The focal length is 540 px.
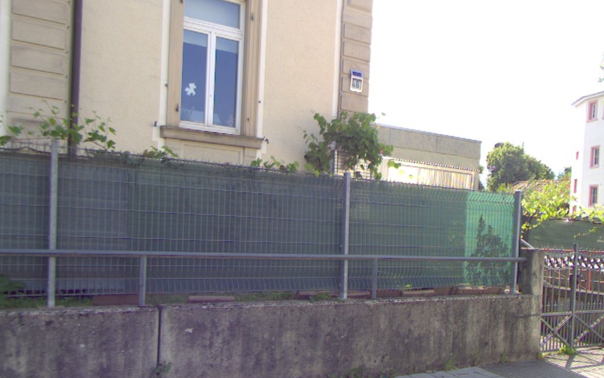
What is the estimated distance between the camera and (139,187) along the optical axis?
4.03 m

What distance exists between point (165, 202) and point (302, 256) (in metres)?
1.35

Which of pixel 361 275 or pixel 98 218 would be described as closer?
pixel 98 218

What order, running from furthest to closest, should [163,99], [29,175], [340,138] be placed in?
[340,138]
[163,99]
[29,175]

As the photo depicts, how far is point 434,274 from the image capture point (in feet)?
18.5

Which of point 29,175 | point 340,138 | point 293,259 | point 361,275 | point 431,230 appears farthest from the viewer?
point 340,138

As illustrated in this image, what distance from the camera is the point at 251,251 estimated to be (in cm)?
440

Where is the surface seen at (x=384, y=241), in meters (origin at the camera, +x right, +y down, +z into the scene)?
(0.80, 0.50, 5.26)

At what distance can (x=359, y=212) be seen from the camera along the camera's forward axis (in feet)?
16.8

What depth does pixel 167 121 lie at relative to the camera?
7395 millimetres

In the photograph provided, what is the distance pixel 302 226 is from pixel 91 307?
195 centimetres

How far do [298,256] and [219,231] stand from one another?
0.77 m

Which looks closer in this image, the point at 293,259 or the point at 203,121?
the point at 293,259

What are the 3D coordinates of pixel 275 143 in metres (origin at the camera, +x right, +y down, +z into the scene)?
(-0.42, -0.66, 8.35)

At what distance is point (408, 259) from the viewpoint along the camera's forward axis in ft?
17.7

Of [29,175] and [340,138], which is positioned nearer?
[29,175]

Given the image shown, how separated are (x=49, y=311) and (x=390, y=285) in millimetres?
3137

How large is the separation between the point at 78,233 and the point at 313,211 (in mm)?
2029

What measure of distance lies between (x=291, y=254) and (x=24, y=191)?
7.12ft

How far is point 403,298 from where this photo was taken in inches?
203

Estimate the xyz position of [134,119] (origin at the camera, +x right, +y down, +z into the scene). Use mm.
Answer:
(-2270, -890, 7275)

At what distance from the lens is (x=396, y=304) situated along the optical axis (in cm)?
510

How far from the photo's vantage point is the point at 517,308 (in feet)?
19.7
